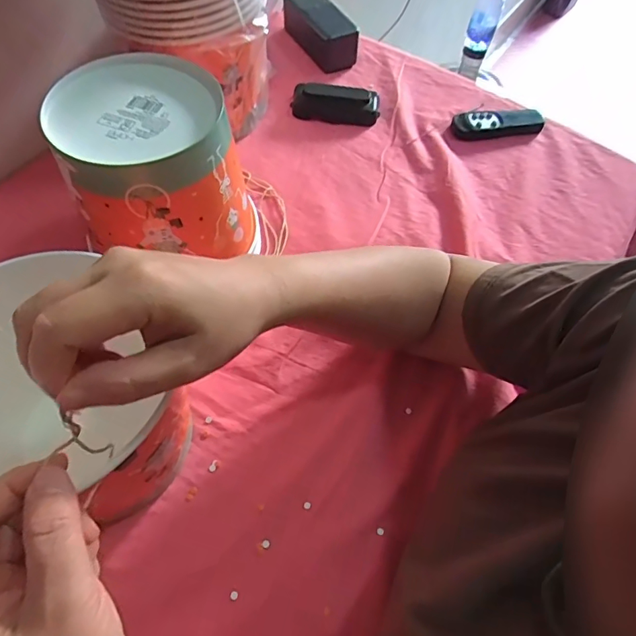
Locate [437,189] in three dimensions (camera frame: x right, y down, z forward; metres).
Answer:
(0.134, -0.145, 0.532)

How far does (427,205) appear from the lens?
52.0 cm

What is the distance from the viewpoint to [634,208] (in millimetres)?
552

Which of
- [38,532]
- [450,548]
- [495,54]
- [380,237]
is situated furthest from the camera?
[495,54]

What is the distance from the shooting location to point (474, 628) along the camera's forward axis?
240 mm

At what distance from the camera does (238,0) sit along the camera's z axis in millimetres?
421

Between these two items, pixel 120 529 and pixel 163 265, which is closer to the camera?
pixel 163 265

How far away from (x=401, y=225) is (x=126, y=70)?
28.7 cm

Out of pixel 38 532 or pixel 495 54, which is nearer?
pixel 38 532

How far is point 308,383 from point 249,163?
28.1 cm

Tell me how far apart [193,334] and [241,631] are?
0.760ft

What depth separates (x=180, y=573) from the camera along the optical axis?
0.335m

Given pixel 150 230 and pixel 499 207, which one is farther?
pixel 499 207

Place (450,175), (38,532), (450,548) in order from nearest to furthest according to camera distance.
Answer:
1. (38,532)
2. (450,548)
3. (450,175)

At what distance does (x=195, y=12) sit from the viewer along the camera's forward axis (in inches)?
16.36

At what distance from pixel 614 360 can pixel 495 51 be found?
2.701m

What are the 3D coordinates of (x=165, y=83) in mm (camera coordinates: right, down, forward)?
(-122, -187, 377)

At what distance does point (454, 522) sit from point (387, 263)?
178mm

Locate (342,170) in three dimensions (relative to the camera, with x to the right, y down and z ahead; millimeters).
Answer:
(28, -171, 549)

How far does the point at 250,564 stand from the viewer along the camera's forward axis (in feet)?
1.118

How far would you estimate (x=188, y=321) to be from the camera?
0.209 metres

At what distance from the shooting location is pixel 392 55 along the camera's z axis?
66.9cm

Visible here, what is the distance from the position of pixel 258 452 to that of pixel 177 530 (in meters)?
0.081
